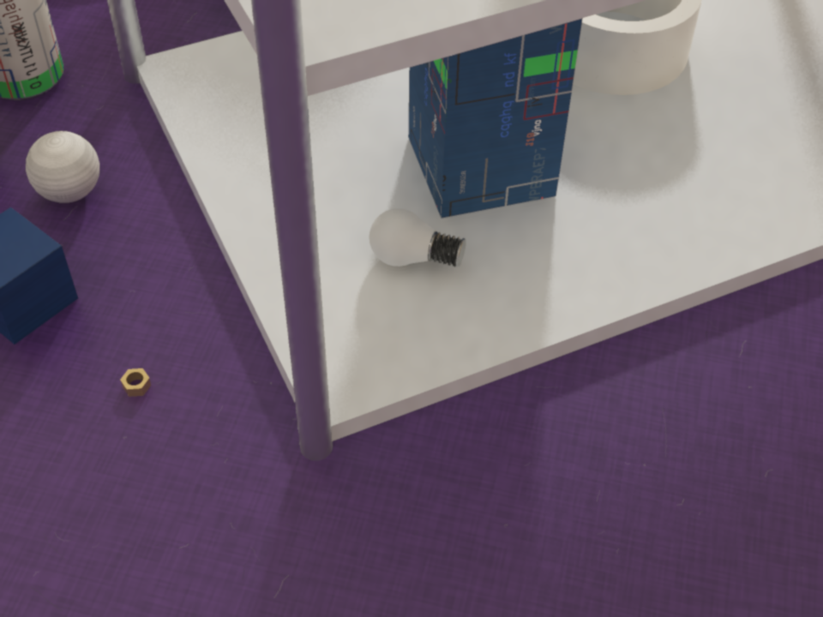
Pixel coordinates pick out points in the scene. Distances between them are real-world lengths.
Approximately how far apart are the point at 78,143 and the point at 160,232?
0.069 m

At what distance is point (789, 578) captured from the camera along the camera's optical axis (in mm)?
550

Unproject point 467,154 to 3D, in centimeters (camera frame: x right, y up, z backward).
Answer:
(3.1, 8.4, -64.3)

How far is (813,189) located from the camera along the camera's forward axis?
696 millimetres

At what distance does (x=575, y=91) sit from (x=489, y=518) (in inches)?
12.16

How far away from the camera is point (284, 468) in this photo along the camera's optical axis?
58.4 cm

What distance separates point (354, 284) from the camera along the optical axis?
64.5 centimetres

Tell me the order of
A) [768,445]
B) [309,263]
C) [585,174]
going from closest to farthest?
[309,263]
[768,445]
[585,174]

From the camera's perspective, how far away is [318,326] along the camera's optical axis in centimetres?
51.0

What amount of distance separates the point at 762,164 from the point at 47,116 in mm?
446

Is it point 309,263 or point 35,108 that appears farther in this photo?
point 35,108

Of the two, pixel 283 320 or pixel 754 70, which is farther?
pixel 754 70

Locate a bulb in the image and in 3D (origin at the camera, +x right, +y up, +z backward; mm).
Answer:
(412, 241), at (1, 36, -632)

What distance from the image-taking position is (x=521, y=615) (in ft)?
1.758

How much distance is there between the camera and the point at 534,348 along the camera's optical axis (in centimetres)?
61.8

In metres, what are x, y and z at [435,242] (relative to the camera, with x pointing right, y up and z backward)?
(0.013, 0.035, -0.635)

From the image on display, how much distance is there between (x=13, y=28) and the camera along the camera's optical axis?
0.715 m

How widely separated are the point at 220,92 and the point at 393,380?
25.1 centimetres
